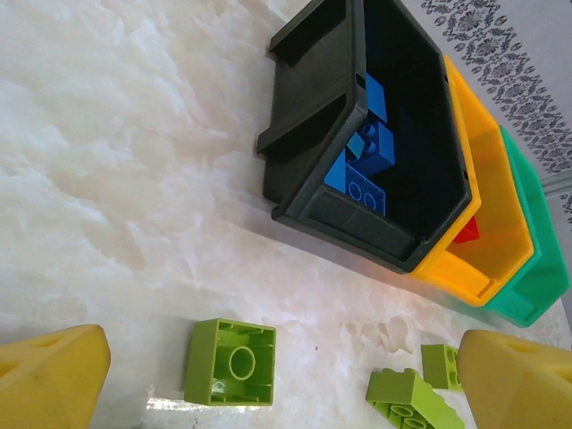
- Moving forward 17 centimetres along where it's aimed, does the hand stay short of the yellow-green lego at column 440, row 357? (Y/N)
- N.
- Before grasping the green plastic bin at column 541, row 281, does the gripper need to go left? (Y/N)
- N.
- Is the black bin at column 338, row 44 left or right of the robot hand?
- Right.
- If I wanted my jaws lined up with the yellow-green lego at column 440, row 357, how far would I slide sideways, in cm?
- 12.1 centimetres to the right.
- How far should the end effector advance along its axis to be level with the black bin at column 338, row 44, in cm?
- 15.1 centimetres.
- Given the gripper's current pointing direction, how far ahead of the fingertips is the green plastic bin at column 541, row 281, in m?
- 0.240 metres.
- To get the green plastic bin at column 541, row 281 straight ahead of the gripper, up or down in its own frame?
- Down.
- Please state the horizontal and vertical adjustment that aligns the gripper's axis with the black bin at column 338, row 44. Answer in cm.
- 3.1 centimetres to the right, 7.3 centimetres up.
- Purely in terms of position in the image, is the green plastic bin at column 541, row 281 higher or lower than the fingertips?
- Higher.
